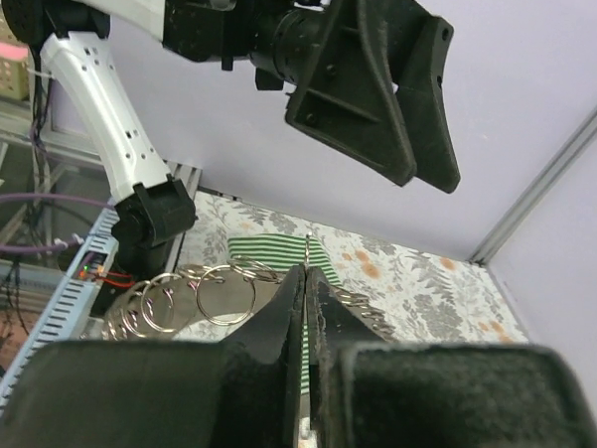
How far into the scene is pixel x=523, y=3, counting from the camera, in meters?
0.648
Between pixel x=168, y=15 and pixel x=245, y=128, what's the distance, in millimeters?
436
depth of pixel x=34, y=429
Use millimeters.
30
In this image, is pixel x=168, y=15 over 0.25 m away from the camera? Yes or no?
Yes
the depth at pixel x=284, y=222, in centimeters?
78.6
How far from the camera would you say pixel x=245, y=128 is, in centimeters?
76.9
